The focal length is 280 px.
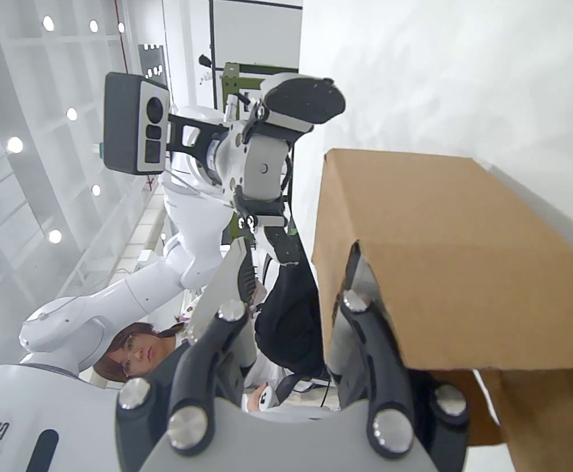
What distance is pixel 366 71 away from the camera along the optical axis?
27.3cm

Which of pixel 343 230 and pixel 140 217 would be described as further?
pixel 140 217

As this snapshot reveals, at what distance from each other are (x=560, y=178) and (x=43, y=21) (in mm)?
6295

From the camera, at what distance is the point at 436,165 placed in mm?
133

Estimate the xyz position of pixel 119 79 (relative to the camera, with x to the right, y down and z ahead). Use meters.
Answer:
(-0.111, -0.103, 0.179)

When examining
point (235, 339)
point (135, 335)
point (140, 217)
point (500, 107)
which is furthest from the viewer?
point (140, 217)

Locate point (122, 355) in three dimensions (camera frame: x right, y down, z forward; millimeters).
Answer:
(-527, 380, 872)

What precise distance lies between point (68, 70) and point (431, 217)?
21.649ft

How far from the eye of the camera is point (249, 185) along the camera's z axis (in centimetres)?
23.8

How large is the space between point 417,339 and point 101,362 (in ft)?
3.470

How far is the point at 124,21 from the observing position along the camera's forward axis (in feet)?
18.167

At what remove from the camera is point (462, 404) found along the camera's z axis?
62 millimetres

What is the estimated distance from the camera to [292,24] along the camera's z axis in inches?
53.01

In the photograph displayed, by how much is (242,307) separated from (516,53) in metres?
0.175

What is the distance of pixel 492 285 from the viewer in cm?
7.9

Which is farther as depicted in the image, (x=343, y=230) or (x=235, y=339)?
(x=343, y=230)

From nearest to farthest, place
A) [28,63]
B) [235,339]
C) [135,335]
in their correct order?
[235,339] → [135,335] → [28,63]

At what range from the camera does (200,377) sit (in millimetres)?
67

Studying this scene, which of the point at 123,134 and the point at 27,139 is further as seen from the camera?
the point at 27,139

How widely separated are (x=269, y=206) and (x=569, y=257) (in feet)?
0.668

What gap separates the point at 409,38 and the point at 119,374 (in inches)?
43.11

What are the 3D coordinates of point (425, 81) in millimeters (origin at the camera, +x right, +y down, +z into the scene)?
(101, -114, 189)

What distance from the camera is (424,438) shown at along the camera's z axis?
61 millimetres
